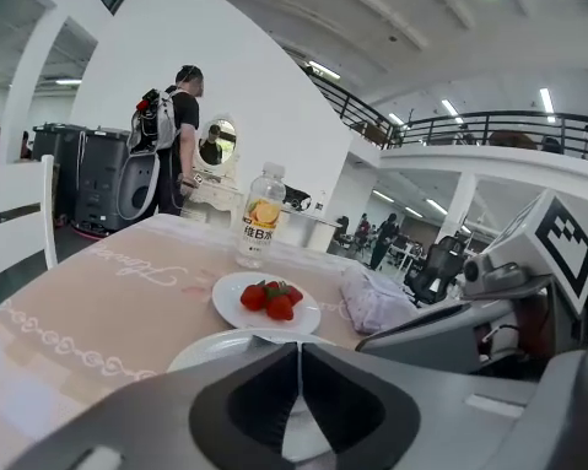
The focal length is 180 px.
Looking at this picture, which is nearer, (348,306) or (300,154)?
(348,306)

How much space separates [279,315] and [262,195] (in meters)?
0.20

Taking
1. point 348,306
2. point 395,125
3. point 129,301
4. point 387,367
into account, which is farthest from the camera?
point 395,125

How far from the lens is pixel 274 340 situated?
169 millimetres

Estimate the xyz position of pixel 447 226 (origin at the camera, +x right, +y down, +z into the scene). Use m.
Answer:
(2.513, -0.195, 2.524)

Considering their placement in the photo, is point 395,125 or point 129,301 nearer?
point 129,301

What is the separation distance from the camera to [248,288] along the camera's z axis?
0.22 meters

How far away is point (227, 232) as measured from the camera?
514 millimetres

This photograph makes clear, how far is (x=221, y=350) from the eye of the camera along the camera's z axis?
0.14 m

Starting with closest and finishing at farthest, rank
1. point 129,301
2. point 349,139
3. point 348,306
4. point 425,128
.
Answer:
point 129,301 < point 348,306 < point 349,139 < point 425,128

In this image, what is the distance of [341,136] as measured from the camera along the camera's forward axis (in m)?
2.52

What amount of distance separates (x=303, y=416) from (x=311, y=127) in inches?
109.63

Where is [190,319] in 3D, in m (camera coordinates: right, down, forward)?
(-0.114, 0.090, 0.175)

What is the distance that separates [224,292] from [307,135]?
258.4 cm

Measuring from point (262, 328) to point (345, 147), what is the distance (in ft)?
9.43

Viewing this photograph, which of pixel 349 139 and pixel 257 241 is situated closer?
pixel 257 241

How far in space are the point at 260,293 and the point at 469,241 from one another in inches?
157.65

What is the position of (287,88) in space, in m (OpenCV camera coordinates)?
(-0.091, -1.938, 2.146)

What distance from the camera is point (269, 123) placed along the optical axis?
2.20 m

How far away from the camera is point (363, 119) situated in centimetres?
414.4

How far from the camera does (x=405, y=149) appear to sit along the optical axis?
3.64 metres

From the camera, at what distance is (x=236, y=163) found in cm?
224.8

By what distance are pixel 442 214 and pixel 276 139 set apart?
4.90 meters
